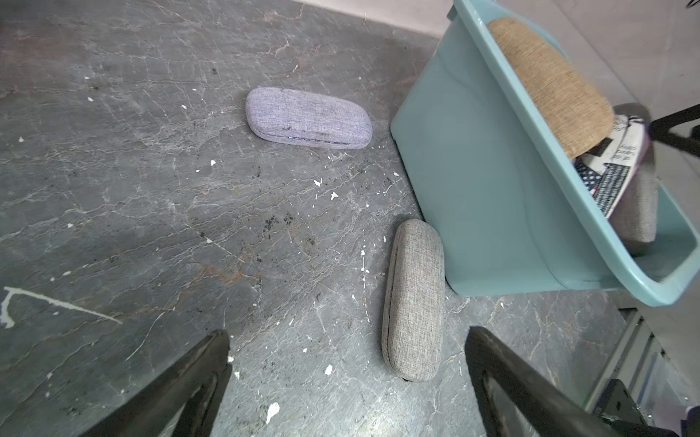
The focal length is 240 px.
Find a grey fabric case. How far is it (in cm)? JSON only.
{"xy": [290, 115], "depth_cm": 27.3}
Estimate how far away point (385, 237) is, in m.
0.306
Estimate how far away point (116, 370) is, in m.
0.166
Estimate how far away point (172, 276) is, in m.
0.200
